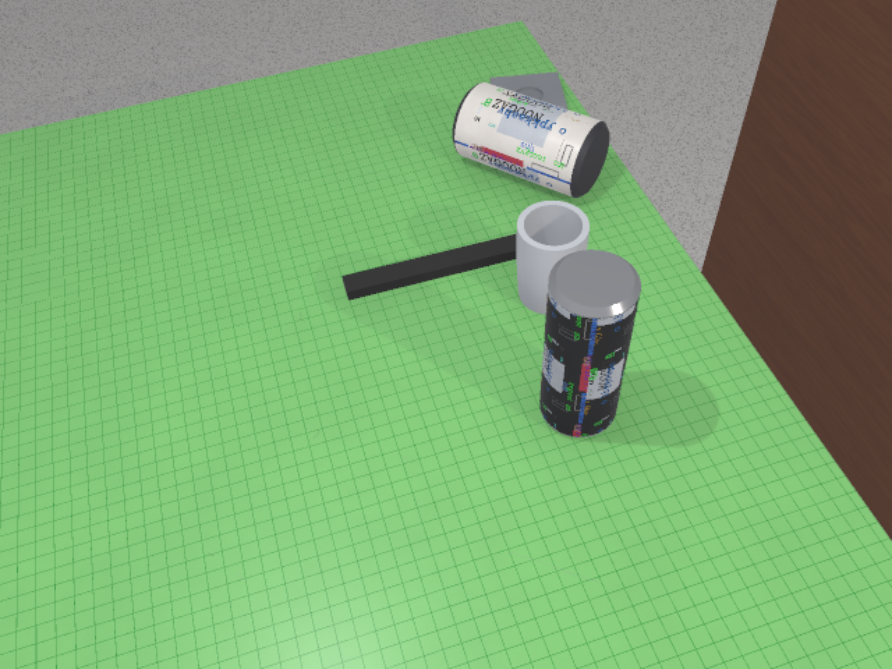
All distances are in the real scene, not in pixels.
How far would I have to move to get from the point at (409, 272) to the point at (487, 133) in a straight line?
6 in
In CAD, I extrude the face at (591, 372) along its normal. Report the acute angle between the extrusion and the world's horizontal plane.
0°
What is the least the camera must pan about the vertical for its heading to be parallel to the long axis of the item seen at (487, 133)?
54°
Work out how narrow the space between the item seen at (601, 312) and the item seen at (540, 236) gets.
2 in
